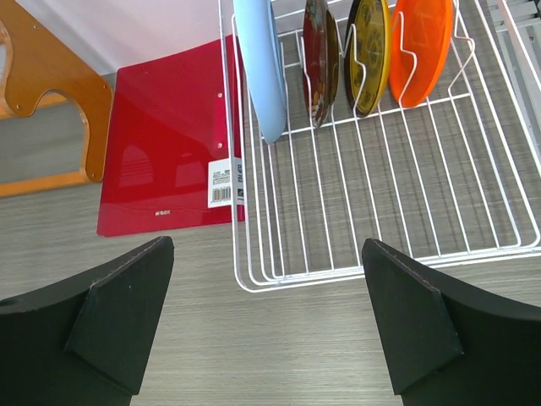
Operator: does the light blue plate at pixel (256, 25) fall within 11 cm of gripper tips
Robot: no
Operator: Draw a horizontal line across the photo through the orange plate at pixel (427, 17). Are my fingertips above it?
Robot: No.
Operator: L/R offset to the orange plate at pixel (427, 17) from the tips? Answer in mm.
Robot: 164 mm right or so.
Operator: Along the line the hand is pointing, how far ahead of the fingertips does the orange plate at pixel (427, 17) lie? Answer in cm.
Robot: It's 28.6 cm.
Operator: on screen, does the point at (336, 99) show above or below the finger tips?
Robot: The point at (336, 99) appears above the finger tips in the 2D image.
